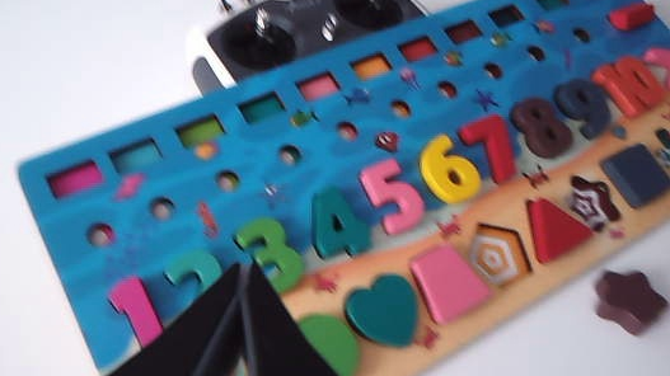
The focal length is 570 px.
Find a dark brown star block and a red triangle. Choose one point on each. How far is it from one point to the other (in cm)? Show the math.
Dark brown star block: pixel (629, 301), depth ≈ 28.8 cm
Red triangle: pixel (557, 231), depth ≈ 30.2 cm
Gap in the image plane ≈ 4.5 cm
Depth gap = 30.2 - 28.8 = 1.4 cm
Total distance = √(gap in the image plane² + depth gap²) = √(4.5² + 1.4²) = 4.7 cm
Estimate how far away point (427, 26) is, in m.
0.36
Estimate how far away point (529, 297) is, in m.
0.29
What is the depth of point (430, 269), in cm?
28.1
